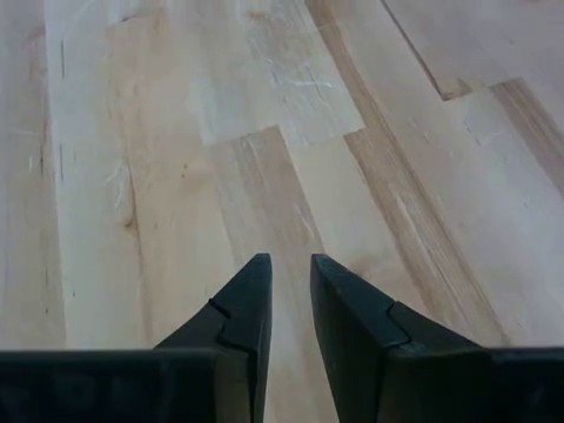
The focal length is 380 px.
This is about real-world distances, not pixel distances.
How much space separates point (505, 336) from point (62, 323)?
0.203 metres

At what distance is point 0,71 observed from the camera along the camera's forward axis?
252mm

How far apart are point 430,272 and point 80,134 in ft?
0.685

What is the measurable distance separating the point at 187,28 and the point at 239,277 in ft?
0.711

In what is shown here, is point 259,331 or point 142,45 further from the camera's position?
point 142,45

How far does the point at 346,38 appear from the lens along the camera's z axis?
0.231m

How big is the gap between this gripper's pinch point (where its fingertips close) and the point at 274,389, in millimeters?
81

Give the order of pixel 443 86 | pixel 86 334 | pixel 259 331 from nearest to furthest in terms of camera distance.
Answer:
pixel 259 331 < pixel 86 334 < pixel 443 86

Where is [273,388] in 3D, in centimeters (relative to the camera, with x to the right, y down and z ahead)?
(-0.4, 7.6, 16.5)

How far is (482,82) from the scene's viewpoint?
21.0 centimetres

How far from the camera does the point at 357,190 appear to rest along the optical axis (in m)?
0.194

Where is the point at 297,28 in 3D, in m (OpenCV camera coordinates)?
(0.010, -0.114, 0.238)

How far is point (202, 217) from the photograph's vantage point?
197 millimetres

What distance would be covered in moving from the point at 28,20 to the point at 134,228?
0.197 m

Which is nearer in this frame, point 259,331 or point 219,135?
point 259,331

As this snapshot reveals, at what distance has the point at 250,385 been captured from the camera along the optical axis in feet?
0.214

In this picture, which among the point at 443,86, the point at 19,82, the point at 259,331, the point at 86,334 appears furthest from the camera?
the point at 19,82

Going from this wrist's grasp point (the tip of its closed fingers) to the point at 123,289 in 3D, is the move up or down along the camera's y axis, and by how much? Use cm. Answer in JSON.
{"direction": "down", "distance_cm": 2.1}

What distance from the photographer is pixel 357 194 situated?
0.193 metres

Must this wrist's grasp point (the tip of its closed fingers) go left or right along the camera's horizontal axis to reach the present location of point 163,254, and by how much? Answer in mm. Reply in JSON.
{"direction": "left", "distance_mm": 65}

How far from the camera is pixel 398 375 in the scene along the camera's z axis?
0.055m

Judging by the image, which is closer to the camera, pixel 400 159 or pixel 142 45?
pixel 400 159

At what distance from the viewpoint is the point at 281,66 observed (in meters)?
0.228

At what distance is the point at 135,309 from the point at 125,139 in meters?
0.100

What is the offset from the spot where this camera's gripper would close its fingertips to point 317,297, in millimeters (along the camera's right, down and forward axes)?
(4, 3, -15)

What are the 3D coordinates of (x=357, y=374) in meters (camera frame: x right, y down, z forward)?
(0.014, 0.030, 0.071)

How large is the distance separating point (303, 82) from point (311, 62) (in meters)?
0.015
